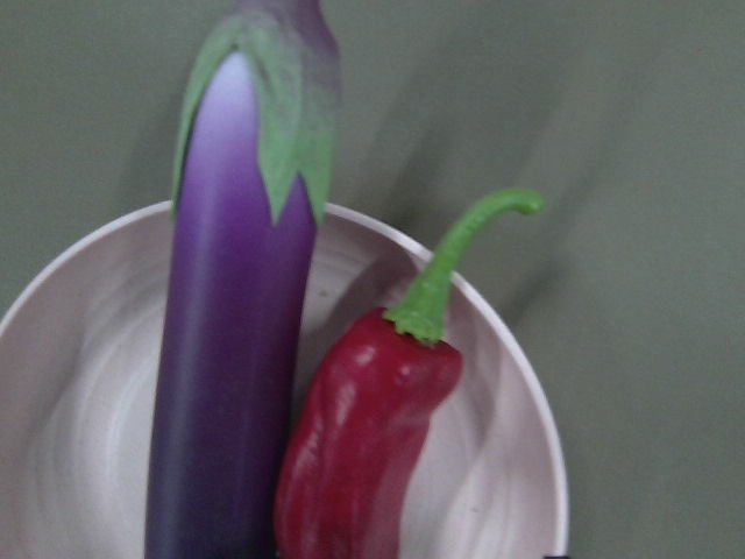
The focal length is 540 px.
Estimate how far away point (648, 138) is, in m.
0.172
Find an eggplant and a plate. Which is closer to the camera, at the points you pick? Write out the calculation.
Eggplant: at (252, 171), depth ≈ 12.3 cm
Plate: at (82, 331), depth ≈ 19.2 cm
Depths: 12.3 < 19.2
Closer to the camera: eggplant
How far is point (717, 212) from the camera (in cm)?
17.0
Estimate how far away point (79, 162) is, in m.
0.202
